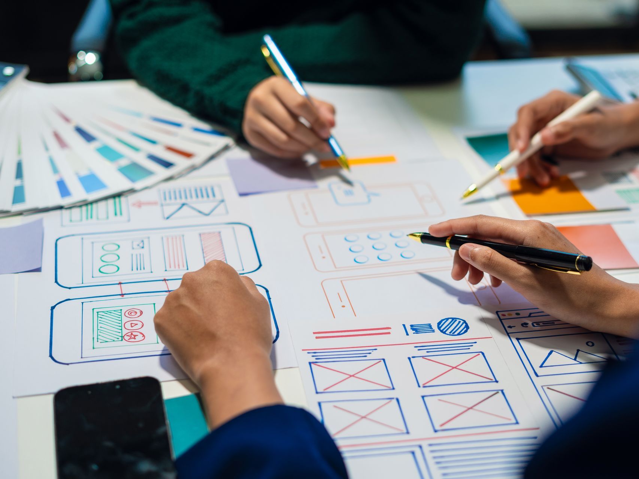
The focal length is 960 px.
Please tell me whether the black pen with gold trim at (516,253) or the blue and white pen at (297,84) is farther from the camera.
Of the black pen with gold trim at (516,253) and the blue and white pen at (297,84), the one farther from the camera is the blue and white pen.
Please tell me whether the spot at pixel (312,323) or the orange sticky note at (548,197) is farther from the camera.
Of the spot at pixel (312,323) and the orange sticky note at (548,197), the one farther from the camera is the orange sticky note at (548,197).
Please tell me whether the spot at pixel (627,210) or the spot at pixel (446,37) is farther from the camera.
Of the spot at pixel (627,210) and the spot at pixel (446,37), the one farther from the camera is the spot at pixel (446,37).
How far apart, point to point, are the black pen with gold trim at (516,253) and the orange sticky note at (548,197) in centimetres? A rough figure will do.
Between the black pen with gold trim at (516,253) and the orange sticky note at (548,197), the distance is 17 centimeters.
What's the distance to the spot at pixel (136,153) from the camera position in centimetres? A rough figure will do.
The depth of the spot at pixel (136,153) is 80 centimeters.
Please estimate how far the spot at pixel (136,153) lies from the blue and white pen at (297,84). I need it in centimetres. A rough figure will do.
Measured point to point, the spot at pixel (136,153) and the blue and white pen at (297,84) are 15 centimeters apart.
